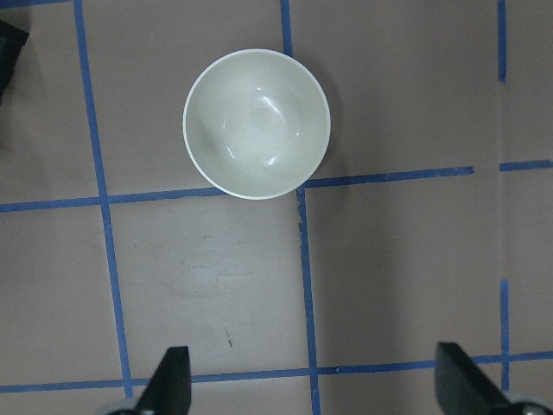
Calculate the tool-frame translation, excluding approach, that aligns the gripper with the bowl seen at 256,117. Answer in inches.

left: 1.7 in, up: 5.1 in

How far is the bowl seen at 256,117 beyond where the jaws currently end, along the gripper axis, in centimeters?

33.6 cm

